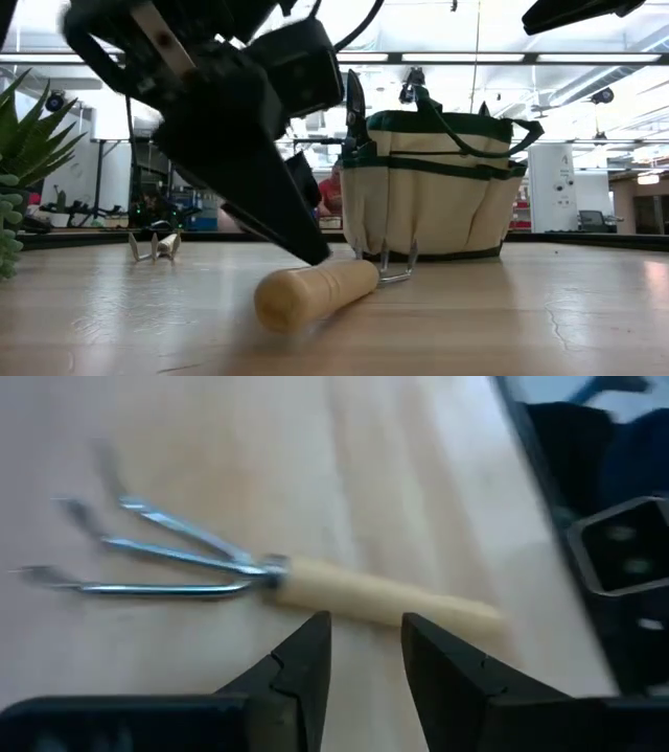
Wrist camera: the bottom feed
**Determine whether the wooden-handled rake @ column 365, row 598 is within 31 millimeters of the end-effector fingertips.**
yes

